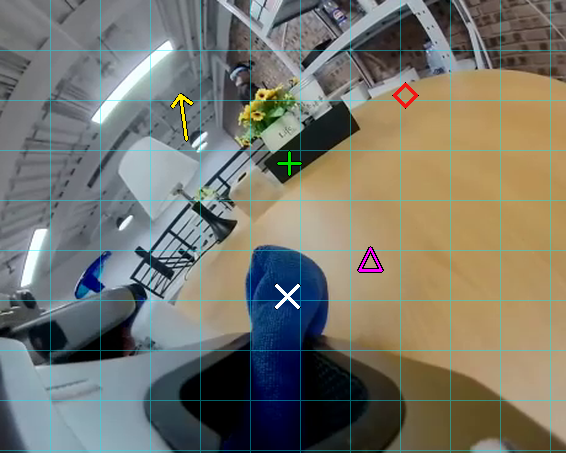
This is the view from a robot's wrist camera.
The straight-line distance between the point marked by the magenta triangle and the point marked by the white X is 10.2 cm.
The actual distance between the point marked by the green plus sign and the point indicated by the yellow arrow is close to 397.6 cm.
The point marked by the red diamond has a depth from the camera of 37.8 cm.
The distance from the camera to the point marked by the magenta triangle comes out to 15.9 cm.
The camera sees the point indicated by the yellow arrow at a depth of 295.5 cm.
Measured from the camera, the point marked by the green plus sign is 47.8 cm away.
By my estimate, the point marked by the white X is 9.5 cm from the camera.
